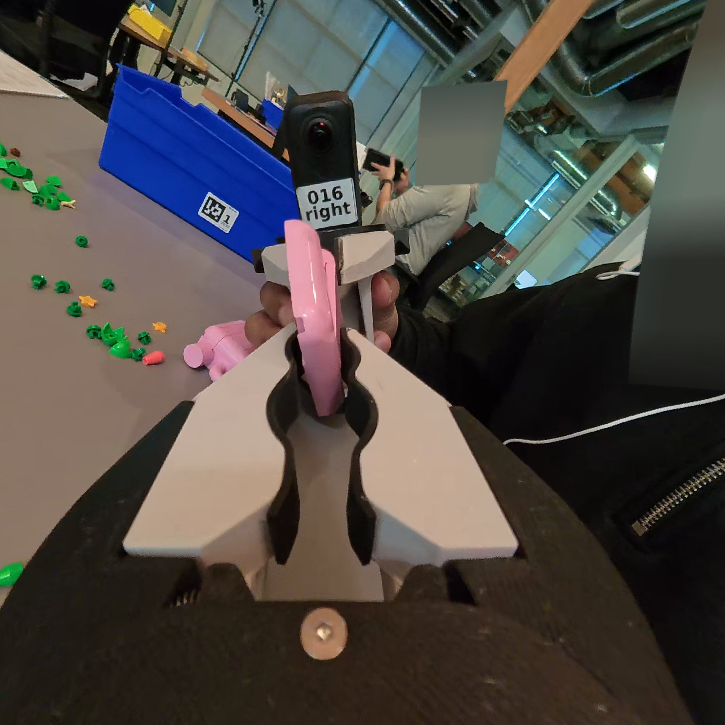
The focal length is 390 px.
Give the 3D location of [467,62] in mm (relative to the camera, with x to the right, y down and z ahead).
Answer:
(1108, -3239, 4398)

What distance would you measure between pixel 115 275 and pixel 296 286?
9.66 inches

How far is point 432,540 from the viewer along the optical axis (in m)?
0.07

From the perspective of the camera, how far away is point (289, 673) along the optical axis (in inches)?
1.80

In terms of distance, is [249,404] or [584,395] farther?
[584,395]

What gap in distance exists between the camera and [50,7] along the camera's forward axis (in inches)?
57.15

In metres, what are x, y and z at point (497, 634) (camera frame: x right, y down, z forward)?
(0.017, 0.035, 0.052)

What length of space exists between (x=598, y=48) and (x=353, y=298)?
429.3cm

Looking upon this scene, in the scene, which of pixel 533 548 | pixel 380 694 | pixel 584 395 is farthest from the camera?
pixel 584 395

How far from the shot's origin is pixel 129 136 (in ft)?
1.33

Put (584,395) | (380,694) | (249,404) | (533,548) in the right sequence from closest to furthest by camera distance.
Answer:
(380,694)
(533,548)
(249,404)
(584,395)

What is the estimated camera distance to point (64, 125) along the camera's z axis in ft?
1.46

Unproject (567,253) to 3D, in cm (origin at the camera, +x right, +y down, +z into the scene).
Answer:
(218.8, -116.6, 447.4)

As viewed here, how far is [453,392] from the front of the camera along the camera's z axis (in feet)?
1.39

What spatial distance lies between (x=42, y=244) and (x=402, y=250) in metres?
0.25

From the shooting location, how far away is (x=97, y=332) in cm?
22.2

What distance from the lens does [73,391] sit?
0.19 m

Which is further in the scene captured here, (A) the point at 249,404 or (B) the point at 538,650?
(A) the point at 249,404

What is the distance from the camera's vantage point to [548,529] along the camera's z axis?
70 millimetres

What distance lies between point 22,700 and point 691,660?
22.2 centimetres

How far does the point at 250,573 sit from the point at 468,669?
0.04 m

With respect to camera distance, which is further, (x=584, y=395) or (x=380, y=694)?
(x=584, y=395)

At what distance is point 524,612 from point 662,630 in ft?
0.58
